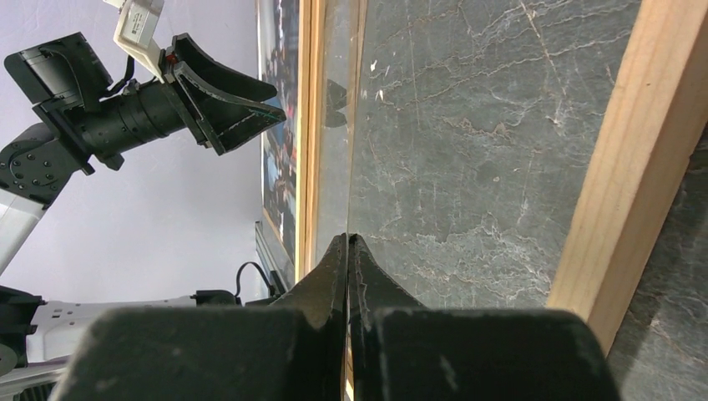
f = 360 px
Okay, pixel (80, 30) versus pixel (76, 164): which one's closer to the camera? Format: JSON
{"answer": "pixel (76, 164)"}
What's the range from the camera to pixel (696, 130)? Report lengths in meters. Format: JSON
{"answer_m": 0.097}
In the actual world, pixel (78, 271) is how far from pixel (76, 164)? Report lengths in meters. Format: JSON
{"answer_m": 0.534}
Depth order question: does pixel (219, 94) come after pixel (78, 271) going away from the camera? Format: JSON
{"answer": false}
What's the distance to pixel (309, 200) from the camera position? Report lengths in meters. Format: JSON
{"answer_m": 0.415}
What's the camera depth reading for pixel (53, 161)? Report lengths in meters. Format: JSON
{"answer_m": 0.361}
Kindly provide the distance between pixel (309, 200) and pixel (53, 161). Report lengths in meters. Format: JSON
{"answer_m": 0.262}
